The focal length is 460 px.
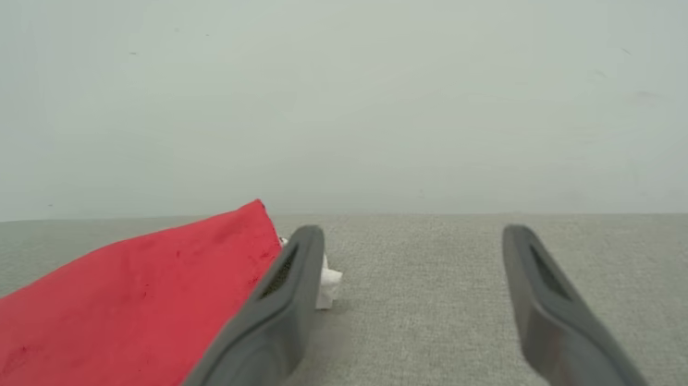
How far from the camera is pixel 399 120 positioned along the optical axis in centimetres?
57.7

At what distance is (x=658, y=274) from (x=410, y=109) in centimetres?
35.4

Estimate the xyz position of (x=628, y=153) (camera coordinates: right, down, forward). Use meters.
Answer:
(0.345, -0.049, 0.507)

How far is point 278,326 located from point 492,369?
0.617 feet

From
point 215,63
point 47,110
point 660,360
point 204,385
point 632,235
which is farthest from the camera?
point 47,110

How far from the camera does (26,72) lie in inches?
28.23

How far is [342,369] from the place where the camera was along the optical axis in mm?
251

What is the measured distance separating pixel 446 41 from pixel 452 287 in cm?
32.9

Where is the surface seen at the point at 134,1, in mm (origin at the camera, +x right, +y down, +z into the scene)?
(-265, -245, 619)

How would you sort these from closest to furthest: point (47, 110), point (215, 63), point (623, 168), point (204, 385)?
point (204, 385)
point (623, 168)
point (215, 63)
point (47, 110)

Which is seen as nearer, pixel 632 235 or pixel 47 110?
pixel 632 235

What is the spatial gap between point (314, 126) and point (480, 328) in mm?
410

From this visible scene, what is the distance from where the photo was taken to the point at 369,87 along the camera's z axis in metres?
0.572

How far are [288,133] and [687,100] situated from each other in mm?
494

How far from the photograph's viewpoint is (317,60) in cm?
57.7

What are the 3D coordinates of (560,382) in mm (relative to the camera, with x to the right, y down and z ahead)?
(36, 31, 69)

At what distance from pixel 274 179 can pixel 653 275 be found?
50.3 centimetres

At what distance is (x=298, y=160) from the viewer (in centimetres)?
64.4

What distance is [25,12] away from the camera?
2.213 ft

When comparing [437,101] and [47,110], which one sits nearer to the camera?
[437,101]

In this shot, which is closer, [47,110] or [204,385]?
[204,385]

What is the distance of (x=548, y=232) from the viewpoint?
0.365 m

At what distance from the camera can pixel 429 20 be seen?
0.518 meters
